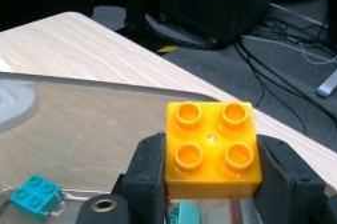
How far should the jaws open to grab the teal brick near (35, 196)? Answer in centimetres. -> Around 3.6cm.
The yellow-orange brick near (211, 151) or the teal brick near (35, 196): which one is farther away from the camera? -> The teal brick.
Tell me the distance between the bin near (71, 121) and the yellow-orange brick near (211, 151). Answer in centimetres. -> Around 18.4cm.
